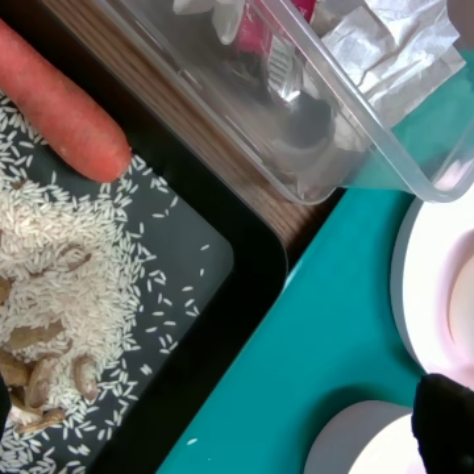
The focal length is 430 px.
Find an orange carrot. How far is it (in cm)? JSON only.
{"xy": [83, 133], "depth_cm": 18.9}
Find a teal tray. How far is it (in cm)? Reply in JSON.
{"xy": [323, 361], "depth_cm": 28.7}
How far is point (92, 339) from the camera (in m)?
0.219
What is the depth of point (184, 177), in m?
0.217
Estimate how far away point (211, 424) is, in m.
0.256
